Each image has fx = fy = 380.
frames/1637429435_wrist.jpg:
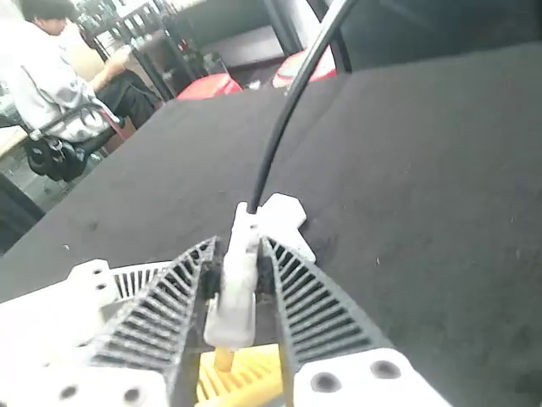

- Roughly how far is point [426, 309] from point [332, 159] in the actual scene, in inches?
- 7.3in.
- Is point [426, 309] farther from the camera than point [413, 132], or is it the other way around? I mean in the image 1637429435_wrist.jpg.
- Point [413, 132].
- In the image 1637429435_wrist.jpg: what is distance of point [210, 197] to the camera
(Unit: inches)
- 17.0in.
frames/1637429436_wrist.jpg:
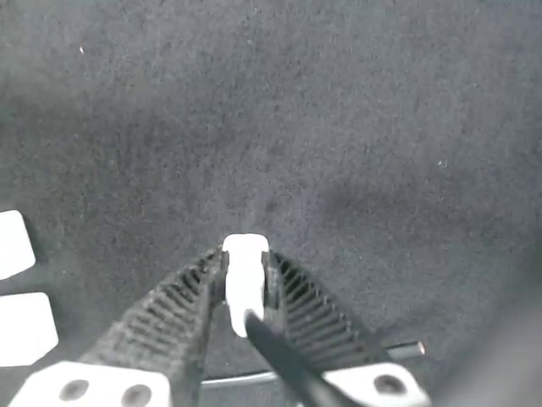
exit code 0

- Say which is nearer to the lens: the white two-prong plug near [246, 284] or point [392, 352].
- The white two-prong plug near [246, 284].
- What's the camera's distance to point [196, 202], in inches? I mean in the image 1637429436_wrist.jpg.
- 7.3in.
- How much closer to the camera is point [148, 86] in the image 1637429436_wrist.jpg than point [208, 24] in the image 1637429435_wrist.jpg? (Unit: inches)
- 73.8in.
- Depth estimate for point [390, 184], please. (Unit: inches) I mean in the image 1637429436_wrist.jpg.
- 7.0in.
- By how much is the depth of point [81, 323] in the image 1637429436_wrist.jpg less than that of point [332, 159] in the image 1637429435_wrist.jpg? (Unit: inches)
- 6.8in.
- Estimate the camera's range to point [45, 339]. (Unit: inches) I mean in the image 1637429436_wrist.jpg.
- 7.9in.
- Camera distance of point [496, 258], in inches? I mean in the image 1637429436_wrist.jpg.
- 7.1in.
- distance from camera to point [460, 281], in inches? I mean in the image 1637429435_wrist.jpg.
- 8.8in.
